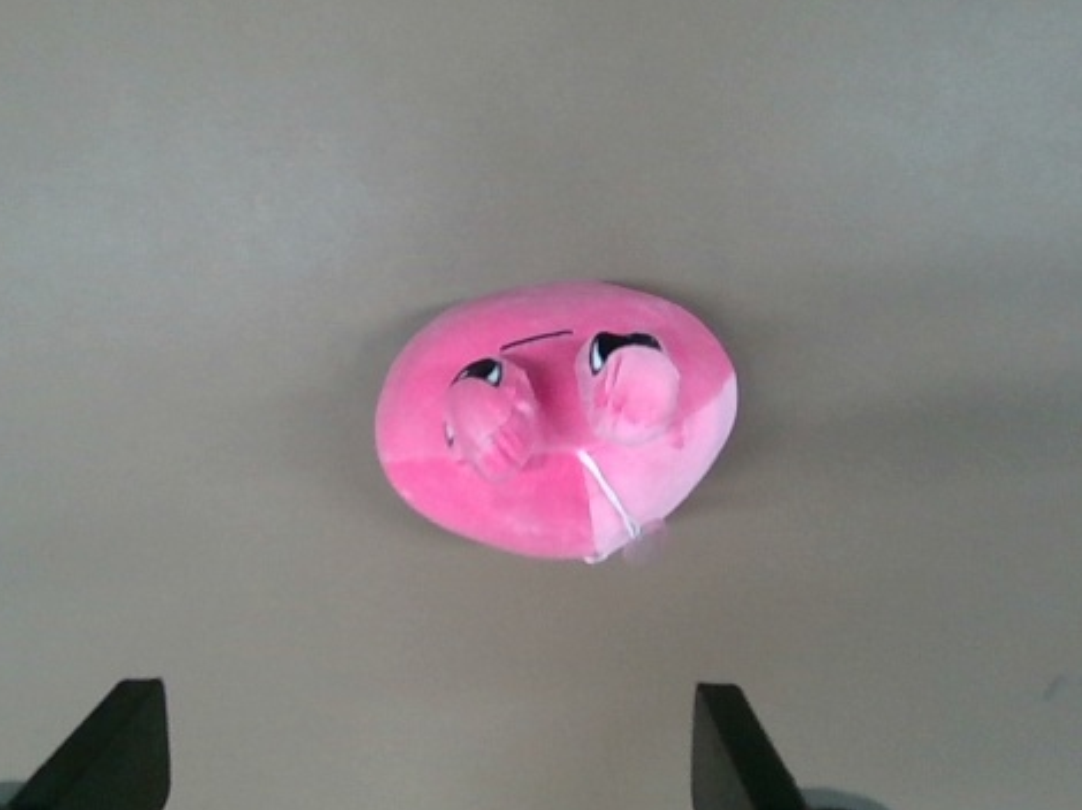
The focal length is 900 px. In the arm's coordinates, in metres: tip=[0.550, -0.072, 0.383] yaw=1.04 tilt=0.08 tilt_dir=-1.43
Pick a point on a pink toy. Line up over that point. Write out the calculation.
Pink toy: pixel (558, 413)
Where the gripper would land: (492, 481)
Offset right in the image ≈ 0.028 m
Offset up in the image ≈ 0.021 m
Image right, in the arm's axes = (cos(yaw), sin(yaw)) = (cos(1.04), sin(1.04)) = (0.506, 0.862)
Image up, in the arm's axes = (-sin(yaw), cos(yaw)) = (-0.862, 0.506)
Move = offset right * image right + offset up * image up = 0.028 * (0.506, 0.862) + 0.021 * (-0.862, 0.506) = (-0.004, 0.035) m
Goal = tip + move = (0.550, -0.072) + (-0.004, 0.035) = (0.546, -0.037) m
Length of the move = sqrt((-0.004)^2 + 0.035^2) = 0.035 m
Lined up already (within 0.02 m)? 0.035 >= 0.02, so no
